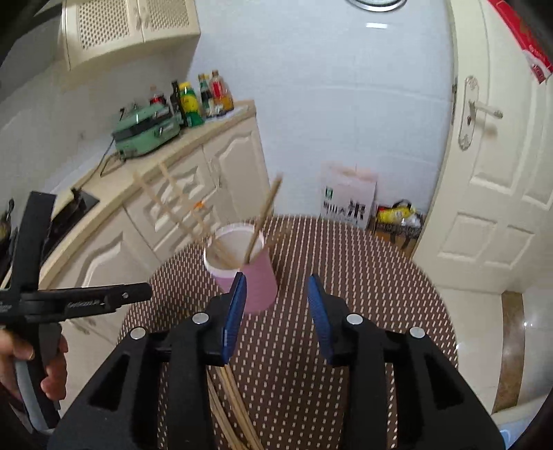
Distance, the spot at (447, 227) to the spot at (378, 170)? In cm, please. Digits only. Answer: 42.5
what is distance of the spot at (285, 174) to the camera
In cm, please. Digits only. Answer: 120.8
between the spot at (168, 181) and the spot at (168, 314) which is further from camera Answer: spot at (168, 181)
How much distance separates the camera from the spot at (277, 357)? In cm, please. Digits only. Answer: 24.6
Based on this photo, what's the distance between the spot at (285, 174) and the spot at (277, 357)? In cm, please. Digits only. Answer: 107.3
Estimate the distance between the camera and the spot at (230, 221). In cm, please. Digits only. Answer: 107.1
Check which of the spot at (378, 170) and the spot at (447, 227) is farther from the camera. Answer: spot at (378, 170)
